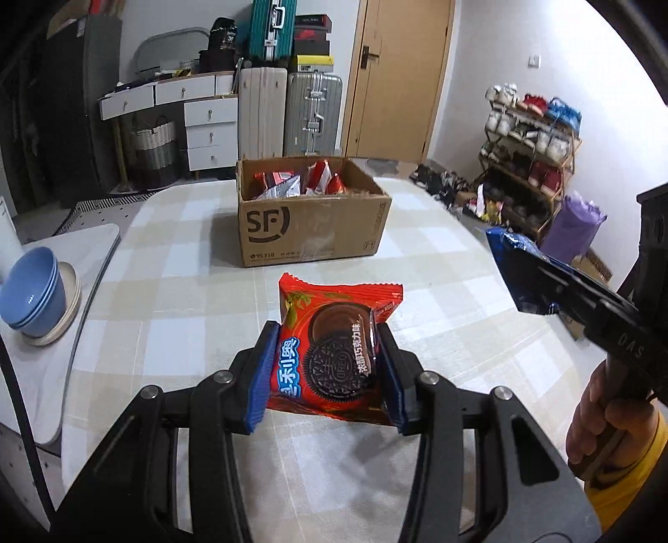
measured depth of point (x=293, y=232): 37.4 cm.
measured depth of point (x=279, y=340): 11.1 cm.
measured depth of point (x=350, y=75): 229.0 cm.
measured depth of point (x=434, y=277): 43.9 cm.
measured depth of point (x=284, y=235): 37.6 cm.
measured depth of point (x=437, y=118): 290.9 cm.
